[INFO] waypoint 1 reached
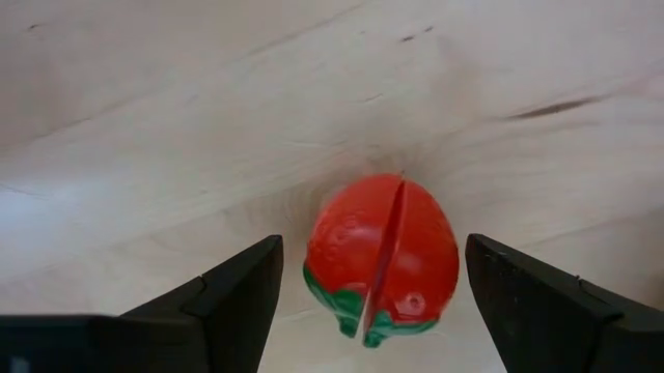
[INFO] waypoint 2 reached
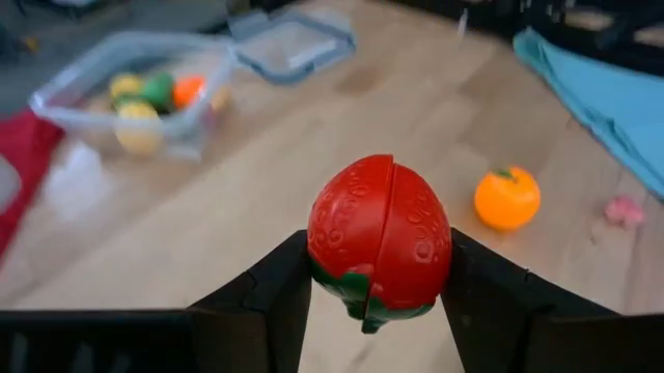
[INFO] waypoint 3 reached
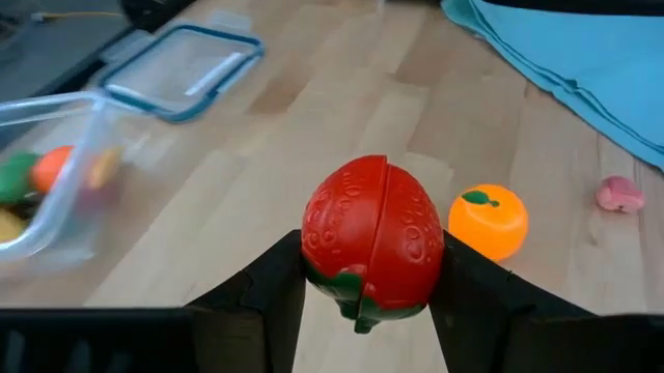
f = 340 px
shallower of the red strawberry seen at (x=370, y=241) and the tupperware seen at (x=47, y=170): red strawberry
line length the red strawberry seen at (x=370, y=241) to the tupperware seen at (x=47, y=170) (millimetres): 349
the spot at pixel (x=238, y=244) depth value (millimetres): 278
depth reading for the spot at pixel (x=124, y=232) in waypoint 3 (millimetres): 296
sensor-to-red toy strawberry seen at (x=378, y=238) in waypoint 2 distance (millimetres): 79
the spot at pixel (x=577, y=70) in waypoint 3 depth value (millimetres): 350
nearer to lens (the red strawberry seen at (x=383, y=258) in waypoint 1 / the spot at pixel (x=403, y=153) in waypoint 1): red strawberry seen at (x=383, y=258) in waypoint 1
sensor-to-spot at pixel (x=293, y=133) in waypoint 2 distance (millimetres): 398
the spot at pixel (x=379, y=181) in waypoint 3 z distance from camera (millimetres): 88
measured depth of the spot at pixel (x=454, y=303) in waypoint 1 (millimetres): 118
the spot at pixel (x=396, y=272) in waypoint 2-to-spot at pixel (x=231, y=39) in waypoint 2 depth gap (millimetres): 465
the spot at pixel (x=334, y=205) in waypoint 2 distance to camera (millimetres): 85
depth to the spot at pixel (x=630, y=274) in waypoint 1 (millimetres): 113
